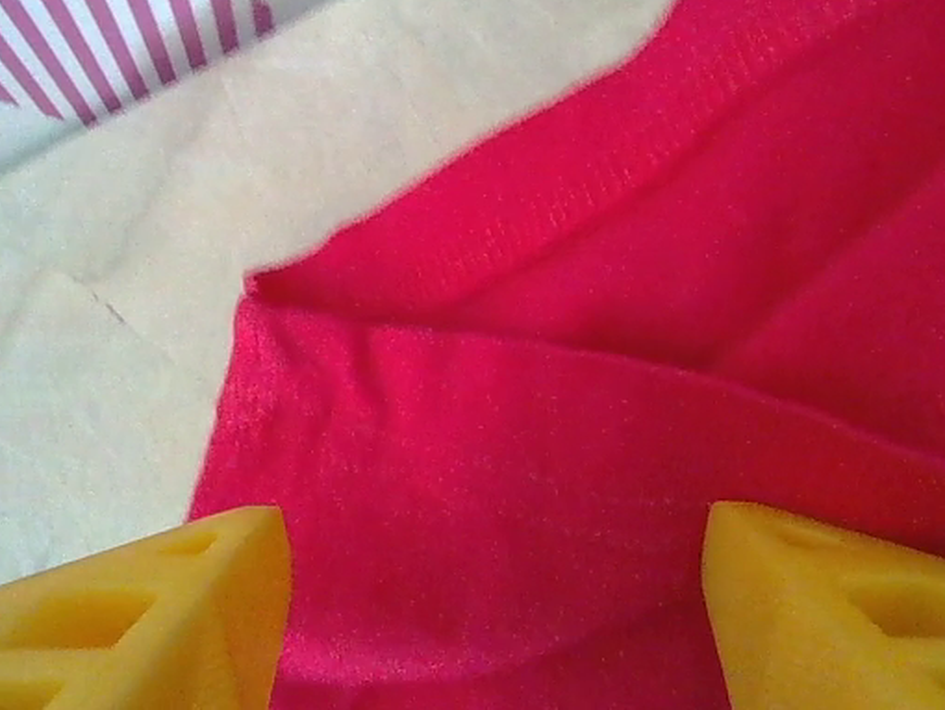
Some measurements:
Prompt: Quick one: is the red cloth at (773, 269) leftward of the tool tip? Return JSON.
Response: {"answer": false}

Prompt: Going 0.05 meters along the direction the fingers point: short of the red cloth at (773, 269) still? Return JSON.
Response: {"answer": false}

